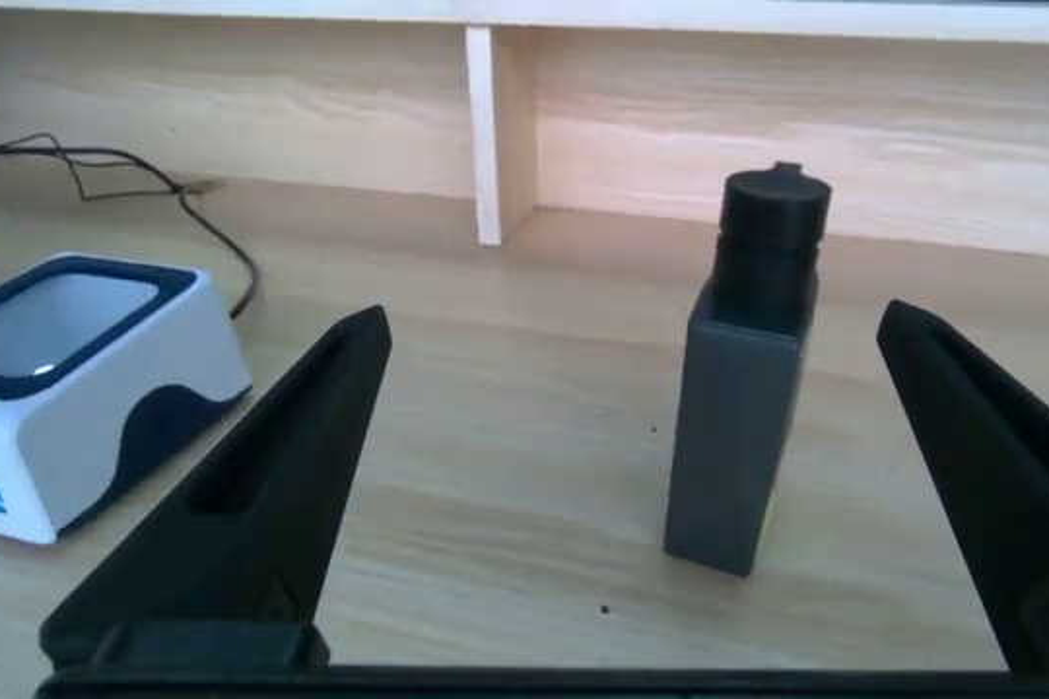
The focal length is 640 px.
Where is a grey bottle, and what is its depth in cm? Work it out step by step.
Position in the image: (750, 416)
Edge pixels: (684, 352), (800, 376)
Size in pixels = √((800 − 684)² + (376 − 352)²) = 118 px
Actual size ≈ 3.4 cm
Depth = focal length × actual size ÷ size in pixels = 640 × 3.4 ÷ 118 = 18.4 cm
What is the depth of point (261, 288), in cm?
43.5
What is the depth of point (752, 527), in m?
0.219
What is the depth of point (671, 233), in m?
0.520
